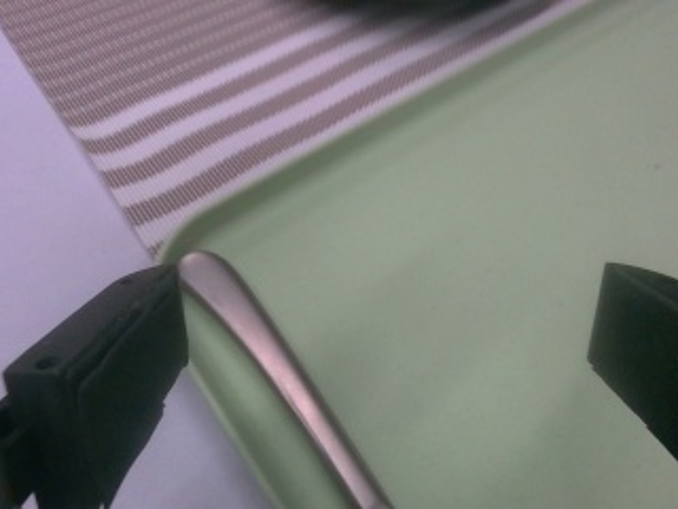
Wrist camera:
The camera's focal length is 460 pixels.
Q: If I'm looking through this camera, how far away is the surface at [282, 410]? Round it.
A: about 15 cm
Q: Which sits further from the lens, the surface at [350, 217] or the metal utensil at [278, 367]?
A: the surface at [350, 217]
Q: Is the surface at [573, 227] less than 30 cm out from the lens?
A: yes
